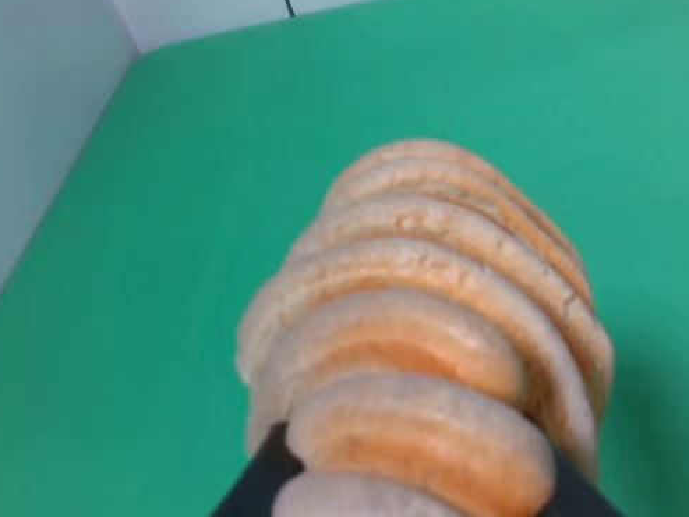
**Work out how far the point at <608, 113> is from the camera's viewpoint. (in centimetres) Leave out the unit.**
39.2

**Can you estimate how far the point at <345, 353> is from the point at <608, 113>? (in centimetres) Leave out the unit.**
32.4

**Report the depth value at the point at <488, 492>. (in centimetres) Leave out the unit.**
8.6

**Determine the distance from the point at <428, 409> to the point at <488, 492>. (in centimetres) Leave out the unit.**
1.0

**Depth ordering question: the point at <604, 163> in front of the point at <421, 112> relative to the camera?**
Yes

